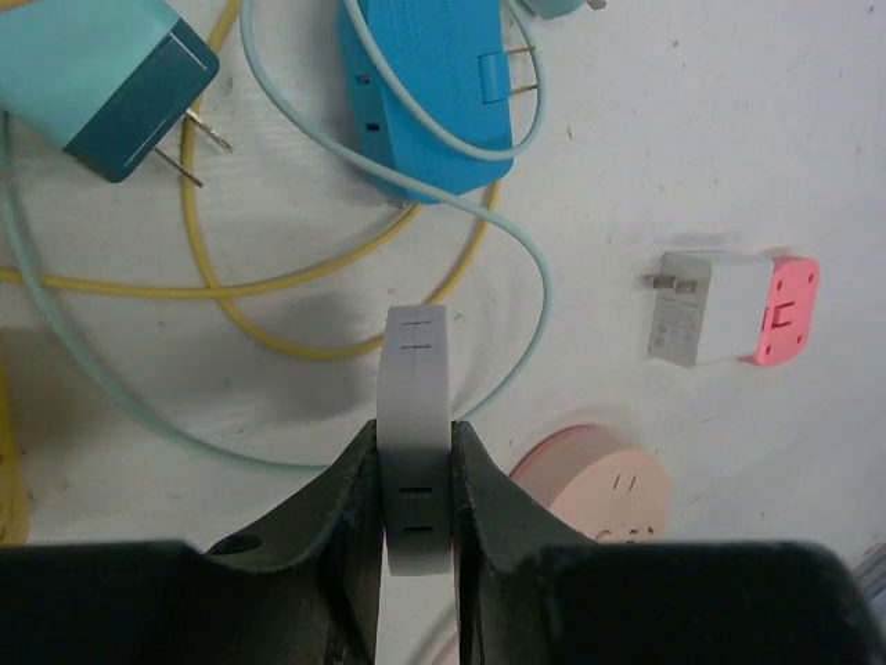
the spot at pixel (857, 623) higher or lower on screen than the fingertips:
Lower.
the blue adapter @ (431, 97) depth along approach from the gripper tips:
3 inches.
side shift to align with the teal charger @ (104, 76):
Left: 3 inches.
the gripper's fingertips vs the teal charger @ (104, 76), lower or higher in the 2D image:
Lower.
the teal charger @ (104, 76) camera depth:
5 inches.
